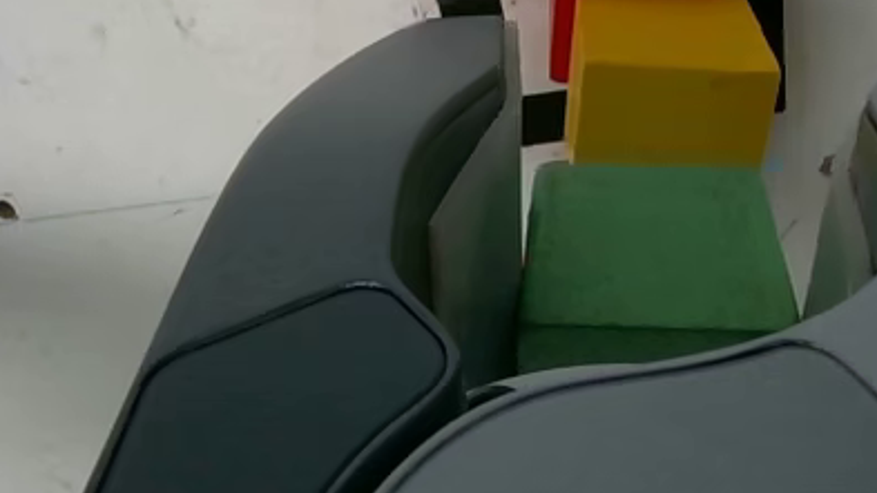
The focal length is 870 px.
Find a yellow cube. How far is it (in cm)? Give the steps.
Position in the image: (672, 76)
Opposite edges: (571, 74), (778, 85)
Size in pixels = sqrt((778 - 571)^2 + (85 - 74)^2) = 207 px
Real size ≈ 4.0 cm
Depth = focal length * real size / size in pixels = 870 * 4.0 / 207 = 16.8 cm
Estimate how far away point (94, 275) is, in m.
0.313
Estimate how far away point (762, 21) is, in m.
0.247
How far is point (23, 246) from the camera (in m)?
0.308
